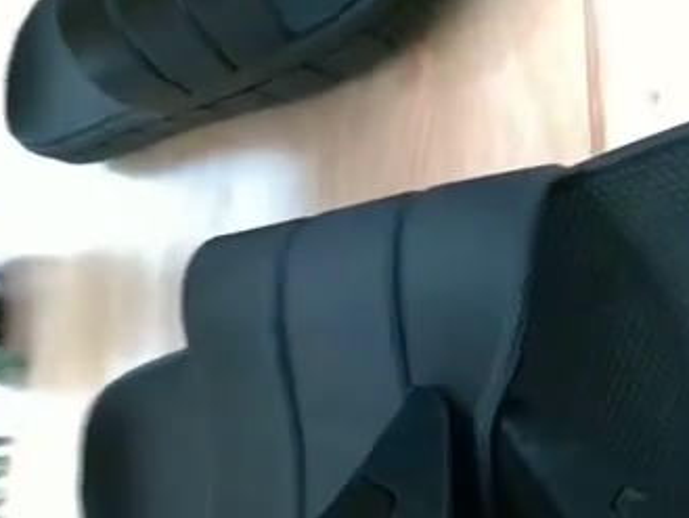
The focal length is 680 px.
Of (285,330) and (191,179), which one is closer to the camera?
(285,330)

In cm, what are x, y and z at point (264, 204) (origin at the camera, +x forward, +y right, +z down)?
(22.5, -2.5, -1.7)

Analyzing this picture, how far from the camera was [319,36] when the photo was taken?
0.563ft

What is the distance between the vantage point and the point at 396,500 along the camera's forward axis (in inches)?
2.68

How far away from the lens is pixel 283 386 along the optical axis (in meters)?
0.146

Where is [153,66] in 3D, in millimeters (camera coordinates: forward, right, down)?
(207, -55, -56)

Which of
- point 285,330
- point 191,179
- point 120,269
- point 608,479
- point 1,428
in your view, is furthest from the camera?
point 1,428

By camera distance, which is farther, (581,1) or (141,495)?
(141,495)

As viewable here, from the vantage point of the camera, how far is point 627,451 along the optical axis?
0.111 m

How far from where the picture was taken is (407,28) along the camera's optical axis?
0.579ft

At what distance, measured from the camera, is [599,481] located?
2.74 inches

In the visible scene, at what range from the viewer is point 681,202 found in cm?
10.9

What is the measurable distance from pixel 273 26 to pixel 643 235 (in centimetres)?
10.7

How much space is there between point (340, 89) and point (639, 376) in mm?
127

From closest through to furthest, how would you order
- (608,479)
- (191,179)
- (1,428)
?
(608,479) → (191,179) → (1,428)

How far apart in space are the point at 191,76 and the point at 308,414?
0.110 meters

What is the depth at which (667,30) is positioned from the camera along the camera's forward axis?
0.435 feet

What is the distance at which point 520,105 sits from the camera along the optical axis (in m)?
0.156

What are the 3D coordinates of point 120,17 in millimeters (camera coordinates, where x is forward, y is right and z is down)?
(200, -62, -67)

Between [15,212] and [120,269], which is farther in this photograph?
[15,212]

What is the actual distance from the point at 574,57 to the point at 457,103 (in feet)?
0.107

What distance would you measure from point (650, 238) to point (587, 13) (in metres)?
0.060

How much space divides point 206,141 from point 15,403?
206mm
